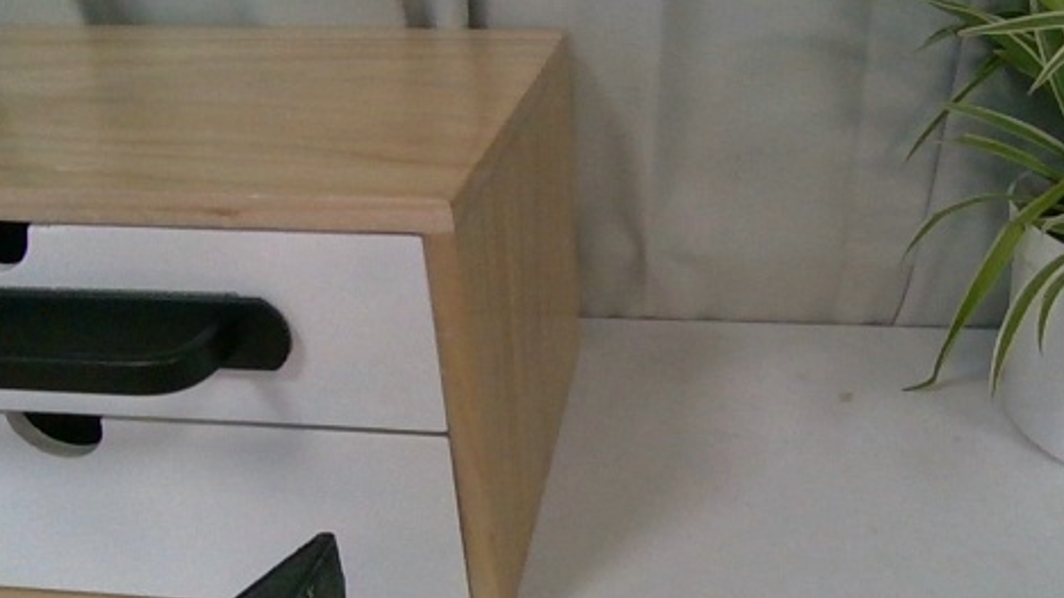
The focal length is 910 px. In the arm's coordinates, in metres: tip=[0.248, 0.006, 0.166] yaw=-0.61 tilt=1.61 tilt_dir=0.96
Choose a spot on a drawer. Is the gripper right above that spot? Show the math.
Drawer: pixel (353, 285)
Going straight down, the gripper lands: below the picture
Offset right in the picture ≈ -0.100 m
Offset up in the picture ≈ 0.199 m
Picture right, in the arm's axes = (cos(yaw), sin(yaw)) = (cos(-0.61), sin(-0.61)) = (0.820, -0.573)
Picture up, in the arm's axes = (-sin(yaw), cos(yaw)) = (0.573, 0.820)
Move = offset right * picture right + offset up * picture up = -0.100 * (0.820, -0.573) + 0.199 * (0.573, 0.820) = (0.032, 0.220) m
Target = tip + move = (0.248, 0.006) + (0.032, 0.220) = (0.280, 0.226) m
Length of the move = sqrt(0.032^2 + 0.220^2) = 0.222 m
Lined up (within 0.02 m)? 0.222 >= 0.02, so no
